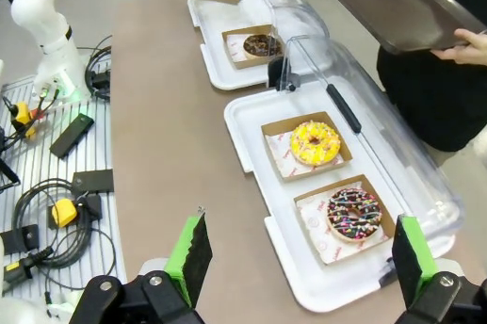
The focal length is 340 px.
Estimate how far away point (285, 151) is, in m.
0.66
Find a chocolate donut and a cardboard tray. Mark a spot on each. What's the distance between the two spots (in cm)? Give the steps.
Chocolate donut: at (354, 214), depth: about 54.4 cm
Cardboard tray: at (270, 129), depth: about 67.2 cm
Gap in the image plane: about 20.0 cm
Depth gap = 67.2 - 54.4 = 12.8 cm
Total distance = sqrt(gap in the image plane^2 + depth gap^2) = sqrt(20.0^2 + 12.8^2) = 23.7 cm
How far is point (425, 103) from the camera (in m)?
0.75
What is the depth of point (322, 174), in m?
0.62
